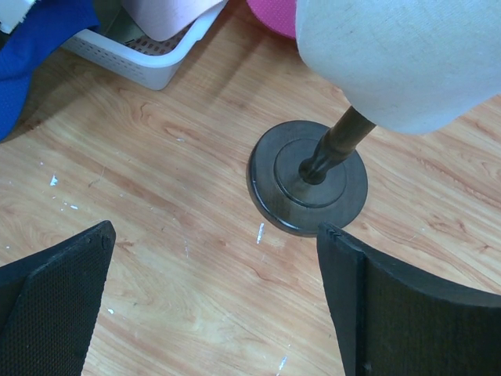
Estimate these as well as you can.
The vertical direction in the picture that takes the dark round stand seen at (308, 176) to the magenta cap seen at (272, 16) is up.
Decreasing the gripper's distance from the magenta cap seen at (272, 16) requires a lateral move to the right.
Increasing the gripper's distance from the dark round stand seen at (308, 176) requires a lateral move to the left.
